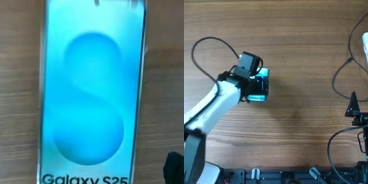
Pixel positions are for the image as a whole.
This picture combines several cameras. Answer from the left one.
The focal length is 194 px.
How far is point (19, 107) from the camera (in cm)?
14.3
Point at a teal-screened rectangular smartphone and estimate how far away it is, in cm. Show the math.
Location: (92, 94)
Opposite edges: (40, 92), (139, 96)
Span in the image = sqrt((139 - 40)**2 + (96 - 92)**2) = 99 px
Actual span ~ 7.2 cm
Depth = focal length * actual span / span in the image = 194 * 7.2 / 99 = 14.1 cm
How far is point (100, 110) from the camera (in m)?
0.138
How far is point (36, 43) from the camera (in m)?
0.140
